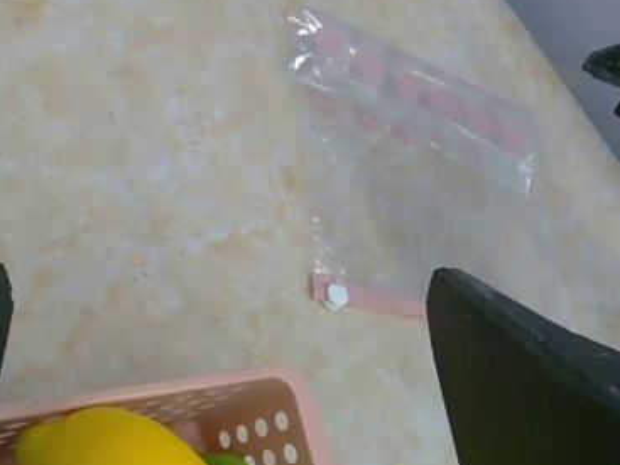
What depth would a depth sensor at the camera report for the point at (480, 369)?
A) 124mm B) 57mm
A
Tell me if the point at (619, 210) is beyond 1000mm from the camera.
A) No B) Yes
A
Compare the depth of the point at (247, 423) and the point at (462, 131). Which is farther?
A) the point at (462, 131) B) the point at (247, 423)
A
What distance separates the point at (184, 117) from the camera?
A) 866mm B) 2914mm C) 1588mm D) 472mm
D
